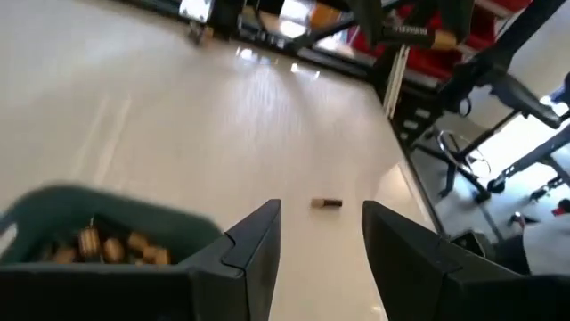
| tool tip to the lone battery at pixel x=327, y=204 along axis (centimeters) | 25.2 |
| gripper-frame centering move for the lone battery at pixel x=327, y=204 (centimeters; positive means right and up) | 4.3, -13.0 |
